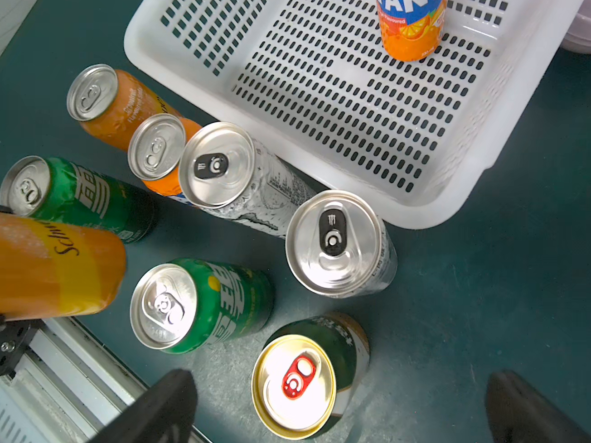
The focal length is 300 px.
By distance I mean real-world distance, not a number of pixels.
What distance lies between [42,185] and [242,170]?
0.696 feet

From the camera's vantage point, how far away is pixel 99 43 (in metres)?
0.512

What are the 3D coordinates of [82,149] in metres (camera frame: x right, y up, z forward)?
(-0.295, 0.095, 0.468)

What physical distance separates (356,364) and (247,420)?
154 millimetres

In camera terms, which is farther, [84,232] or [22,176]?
[22,176]

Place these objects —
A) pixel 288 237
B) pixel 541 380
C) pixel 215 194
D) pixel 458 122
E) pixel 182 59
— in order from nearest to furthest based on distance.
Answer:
pixel 288 237
pixel 215 194
pixel 541 380
pixel 458 122
pixel 182 59

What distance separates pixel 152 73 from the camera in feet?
0.971

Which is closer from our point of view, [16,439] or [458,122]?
[458,122]

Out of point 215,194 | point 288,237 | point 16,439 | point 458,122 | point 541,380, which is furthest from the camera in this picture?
point 16,439

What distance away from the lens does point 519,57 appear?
206 millimetres

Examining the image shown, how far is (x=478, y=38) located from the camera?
0.299 meters

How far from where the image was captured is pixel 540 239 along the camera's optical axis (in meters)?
0.253

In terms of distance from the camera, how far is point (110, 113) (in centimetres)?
29.3

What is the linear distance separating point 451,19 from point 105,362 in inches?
20.51

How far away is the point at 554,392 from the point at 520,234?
12.4 centimetres

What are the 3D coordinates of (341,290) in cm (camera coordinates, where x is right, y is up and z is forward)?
(2.6, -3.4, 16.1)

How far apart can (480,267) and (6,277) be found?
344 mm

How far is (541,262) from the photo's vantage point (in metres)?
0.249

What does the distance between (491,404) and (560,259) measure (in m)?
0.238

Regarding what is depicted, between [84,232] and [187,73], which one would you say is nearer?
[84,232]

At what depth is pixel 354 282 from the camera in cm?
16.0

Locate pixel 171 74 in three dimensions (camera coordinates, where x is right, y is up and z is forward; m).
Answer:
(-0.108, 0.124, 0.288)

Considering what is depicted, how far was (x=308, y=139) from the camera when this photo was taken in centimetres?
34.6
